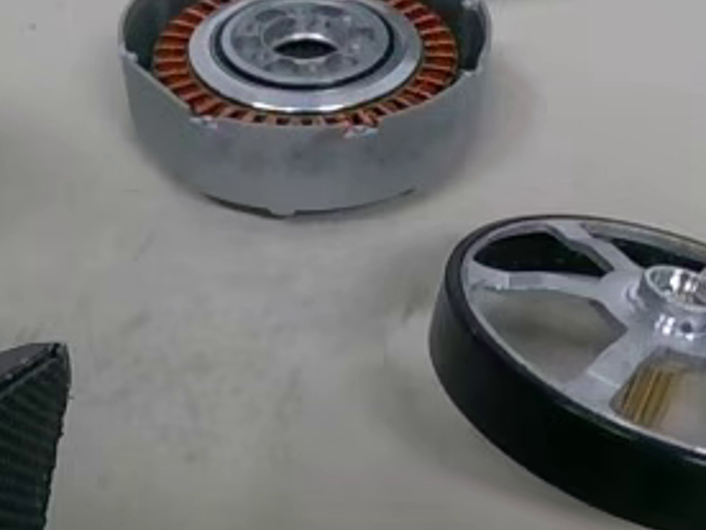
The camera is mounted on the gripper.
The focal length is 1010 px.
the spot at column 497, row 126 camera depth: 26.2cm
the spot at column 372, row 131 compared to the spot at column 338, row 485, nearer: the spot at column 338, row 485
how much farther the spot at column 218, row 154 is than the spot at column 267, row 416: 3.0cm
